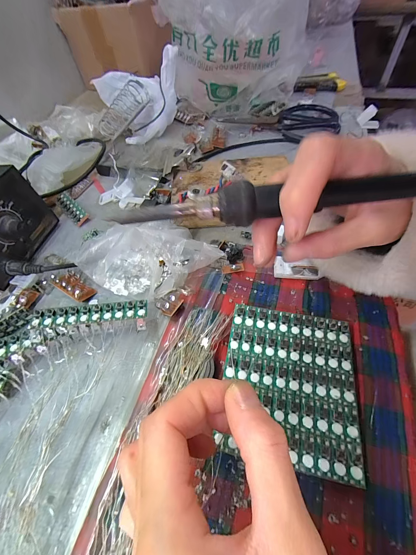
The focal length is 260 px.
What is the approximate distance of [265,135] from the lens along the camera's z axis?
42.9cm

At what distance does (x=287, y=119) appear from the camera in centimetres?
43.5

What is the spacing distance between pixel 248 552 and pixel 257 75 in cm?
50.6

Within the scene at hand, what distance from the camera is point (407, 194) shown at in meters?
0.131

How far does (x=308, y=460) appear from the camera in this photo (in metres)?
0.163

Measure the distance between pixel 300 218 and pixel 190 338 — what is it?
0.135m

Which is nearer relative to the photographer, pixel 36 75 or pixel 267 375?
pixel 267 375

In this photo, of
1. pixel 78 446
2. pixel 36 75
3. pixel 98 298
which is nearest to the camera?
pixel 78 446

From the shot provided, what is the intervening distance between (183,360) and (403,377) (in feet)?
0.567

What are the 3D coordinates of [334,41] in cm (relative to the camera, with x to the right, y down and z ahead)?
(37.0, -68.7, 74.9)

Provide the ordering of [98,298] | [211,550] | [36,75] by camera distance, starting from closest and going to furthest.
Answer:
1. [211,550]
2. [98,298]
3. [36,75]

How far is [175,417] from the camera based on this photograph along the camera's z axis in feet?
0.336

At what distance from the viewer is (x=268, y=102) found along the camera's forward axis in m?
0.467

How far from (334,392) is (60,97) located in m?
0.760

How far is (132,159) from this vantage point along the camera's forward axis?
38.3 centimetres

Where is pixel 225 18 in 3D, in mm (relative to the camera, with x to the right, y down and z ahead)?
(23, -341, 337)

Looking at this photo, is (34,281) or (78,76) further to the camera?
(78,76)

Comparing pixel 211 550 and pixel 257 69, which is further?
pixel 257 69

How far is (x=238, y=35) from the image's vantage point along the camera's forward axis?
339 mm

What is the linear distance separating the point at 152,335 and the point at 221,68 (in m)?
0.398

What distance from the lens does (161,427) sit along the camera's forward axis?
99 mm

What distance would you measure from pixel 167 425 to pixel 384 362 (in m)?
0.189

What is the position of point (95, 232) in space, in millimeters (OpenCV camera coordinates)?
(-134, -53, 305)
